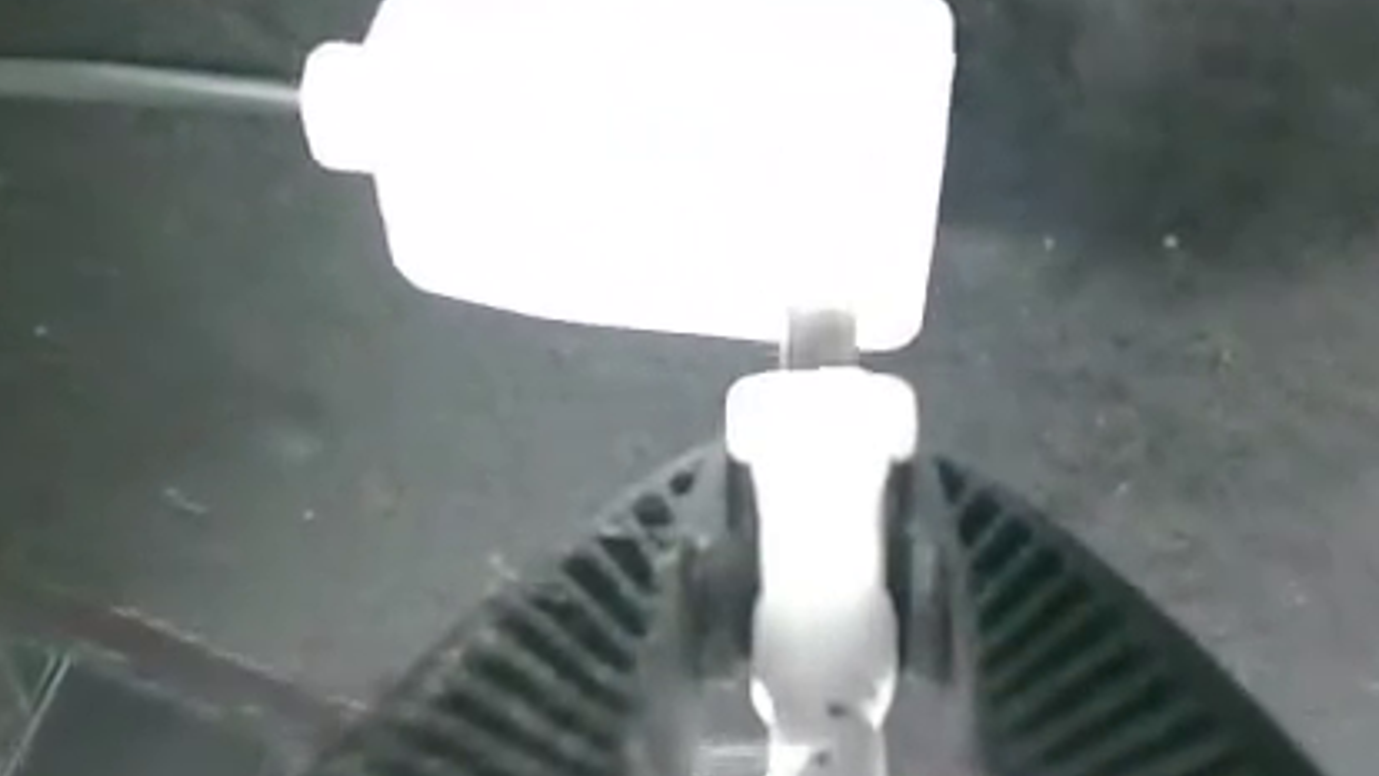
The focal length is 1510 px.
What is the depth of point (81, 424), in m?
0.190
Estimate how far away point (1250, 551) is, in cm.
18.8
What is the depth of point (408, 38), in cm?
13.0
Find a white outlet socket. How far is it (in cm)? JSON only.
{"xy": [664, 141], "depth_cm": 12.9}
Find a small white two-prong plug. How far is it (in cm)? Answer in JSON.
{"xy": [821, 537], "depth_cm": 12.5}
